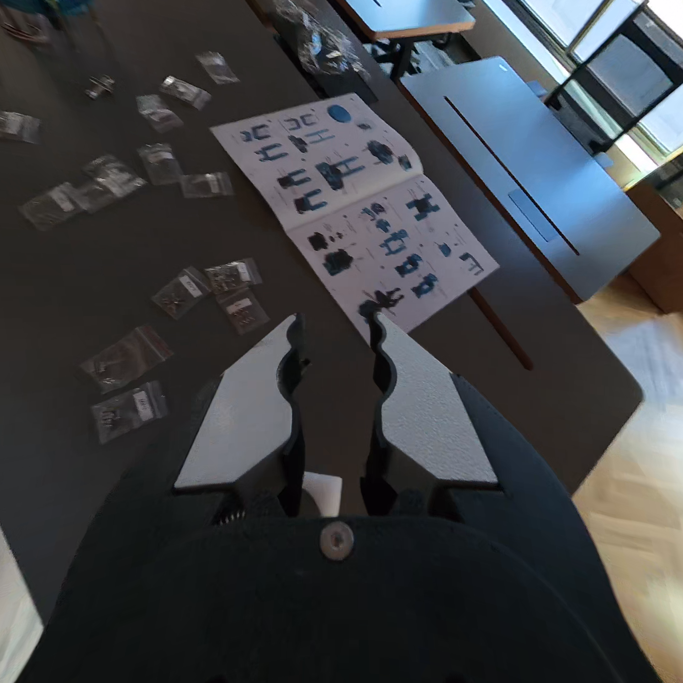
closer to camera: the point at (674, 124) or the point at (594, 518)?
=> the point at (594, 518)
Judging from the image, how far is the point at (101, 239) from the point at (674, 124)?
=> ~365.3cm
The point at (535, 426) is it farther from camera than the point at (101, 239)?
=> yes
